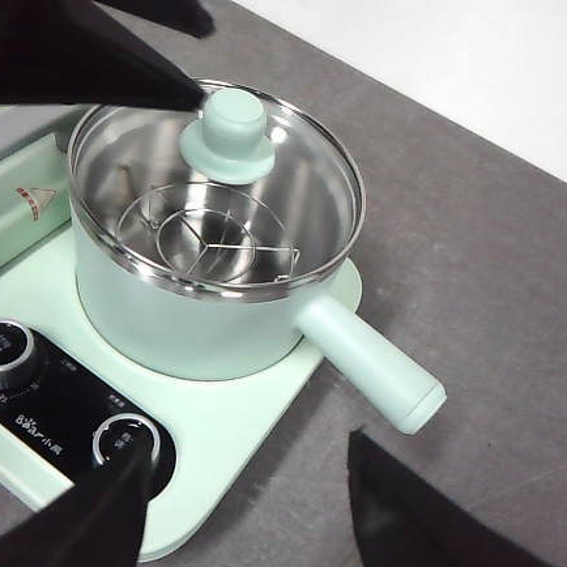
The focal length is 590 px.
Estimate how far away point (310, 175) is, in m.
0.347
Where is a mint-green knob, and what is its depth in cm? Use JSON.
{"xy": [225, 144], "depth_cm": 27.4}
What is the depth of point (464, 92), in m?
0.638
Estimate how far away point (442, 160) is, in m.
0.608
